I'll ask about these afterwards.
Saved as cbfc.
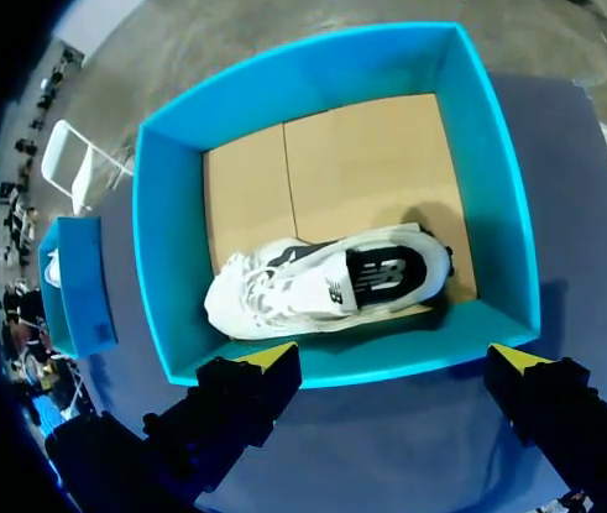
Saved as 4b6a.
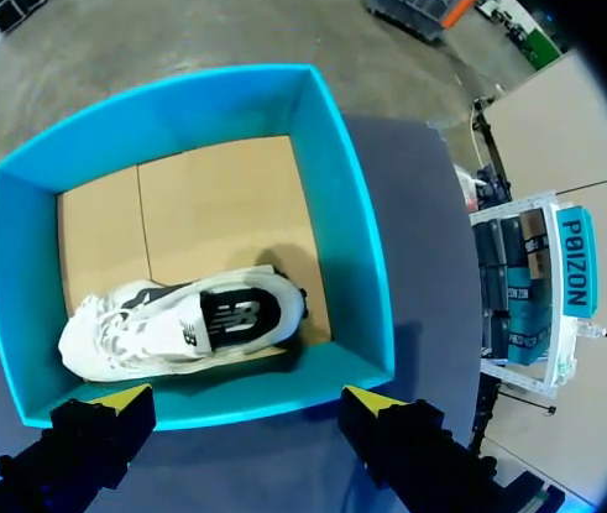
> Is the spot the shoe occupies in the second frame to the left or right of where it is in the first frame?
Left.
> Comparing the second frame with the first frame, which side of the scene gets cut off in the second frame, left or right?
Left.
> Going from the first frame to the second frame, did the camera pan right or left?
Right.
